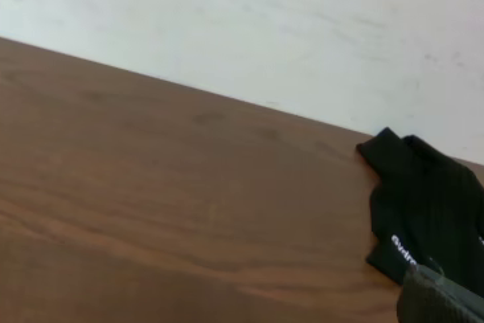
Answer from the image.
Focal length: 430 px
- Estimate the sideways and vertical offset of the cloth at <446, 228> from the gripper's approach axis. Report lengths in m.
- Right by 0.258 meters, down by 0.188 meters.
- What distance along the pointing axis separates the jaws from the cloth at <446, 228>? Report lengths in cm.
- 28.3 centimeters.
